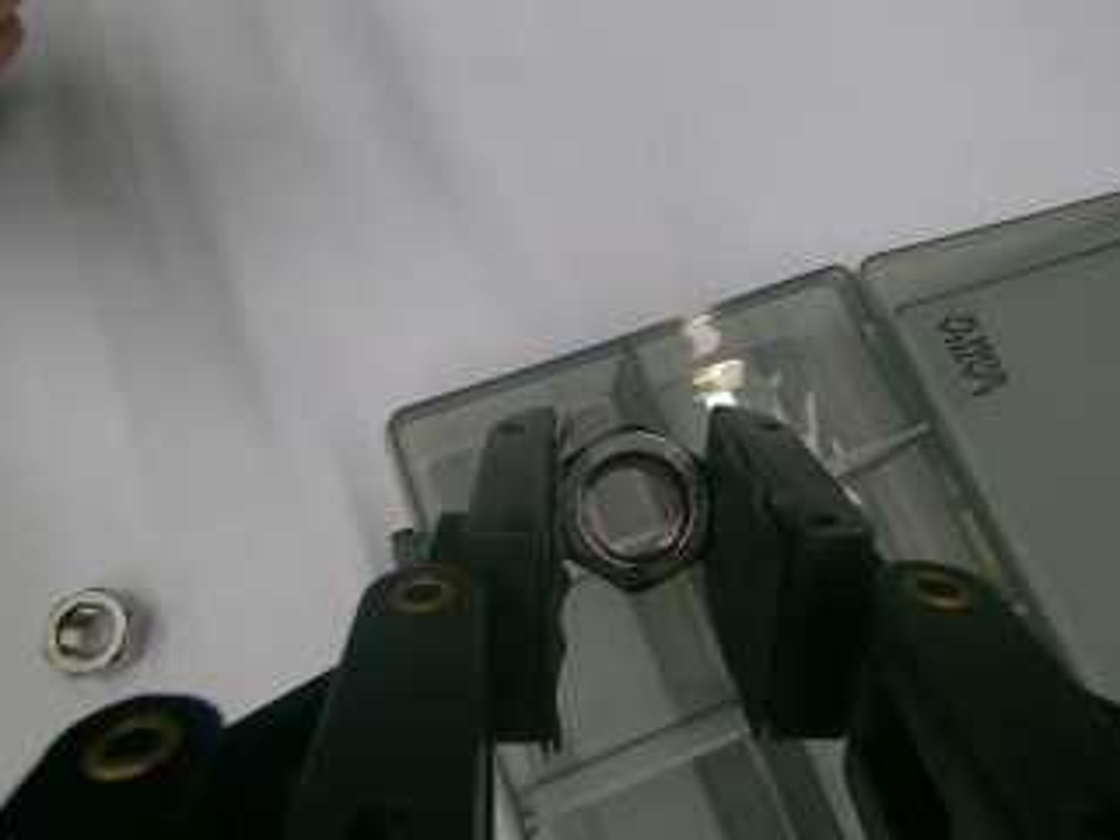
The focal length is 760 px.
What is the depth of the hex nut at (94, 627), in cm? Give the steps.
Real size ≈ 2.2 cm
Edges: (94, 589), (94, 673)
Size in pixels = 673 - 589 = 84 px
Distance from the camera = focal length · real size / size in pixels = 760 · 2.2 / 84 = 19.9 cm
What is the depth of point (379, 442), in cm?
22.8
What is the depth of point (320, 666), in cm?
20.9
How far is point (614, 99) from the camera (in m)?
0.268
